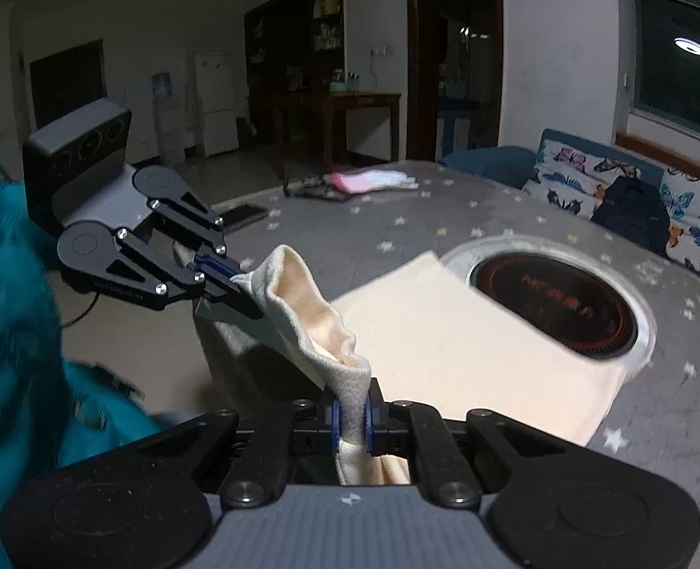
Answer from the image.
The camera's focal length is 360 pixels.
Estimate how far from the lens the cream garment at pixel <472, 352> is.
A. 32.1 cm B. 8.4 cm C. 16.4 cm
A
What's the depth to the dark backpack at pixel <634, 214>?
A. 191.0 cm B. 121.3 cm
B
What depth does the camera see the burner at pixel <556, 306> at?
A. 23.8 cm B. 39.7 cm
B
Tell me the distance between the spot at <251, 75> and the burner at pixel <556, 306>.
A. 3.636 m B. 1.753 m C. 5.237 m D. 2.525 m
C
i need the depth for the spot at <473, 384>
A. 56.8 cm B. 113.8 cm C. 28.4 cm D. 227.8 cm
C
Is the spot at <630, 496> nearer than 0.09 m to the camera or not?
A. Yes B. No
A
